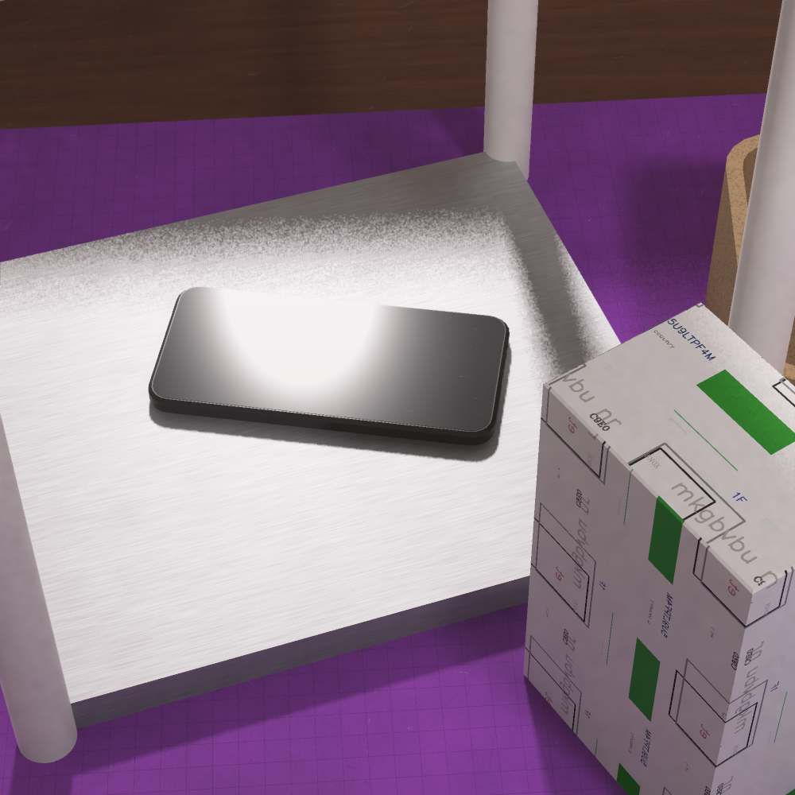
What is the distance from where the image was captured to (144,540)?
0.733 meters

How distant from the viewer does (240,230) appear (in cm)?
85.1

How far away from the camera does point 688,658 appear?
1.934ft

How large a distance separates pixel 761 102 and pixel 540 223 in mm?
154

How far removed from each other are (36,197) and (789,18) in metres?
0.437

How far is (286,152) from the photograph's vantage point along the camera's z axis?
2.990 ft

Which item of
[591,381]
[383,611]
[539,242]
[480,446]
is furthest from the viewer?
[539,242]

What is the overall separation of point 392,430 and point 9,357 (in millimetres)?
166

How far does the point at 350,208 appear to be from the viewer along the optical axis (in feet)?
2.820

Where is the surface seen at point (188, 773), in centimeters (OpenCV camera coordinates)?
(-7.4, 13.4, 68.3)

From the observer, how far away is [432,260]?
2.744 ft

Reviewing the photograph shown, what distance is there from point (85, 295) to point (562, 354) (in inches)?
8.09

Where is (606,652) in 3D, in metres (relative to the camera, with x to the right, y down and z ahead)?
(0.069, 0.085, 0.639)

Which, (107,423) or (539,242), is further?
(539,242)

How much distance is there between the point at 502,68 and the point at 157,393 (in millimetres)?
213

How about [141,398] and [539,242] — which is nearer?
[141,398]

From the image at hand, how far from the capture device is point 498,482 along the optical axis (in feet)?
2.465

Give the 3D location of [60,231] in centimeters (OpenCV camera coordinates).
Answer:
(-15.3, -7.5, 87.5)

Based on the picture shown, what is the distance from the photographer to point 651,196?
0.888 meters

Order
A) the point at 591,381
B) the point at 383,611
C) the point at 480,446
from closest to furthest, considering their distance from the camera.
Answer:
1. the point at 591,381
2. the point at 383,611
3. the point at 480,446

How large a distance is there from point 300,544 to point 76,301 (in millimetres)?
166

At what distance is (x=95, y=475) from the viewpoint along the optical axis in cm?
75.6

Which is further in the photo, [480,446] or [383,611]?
[480,446]
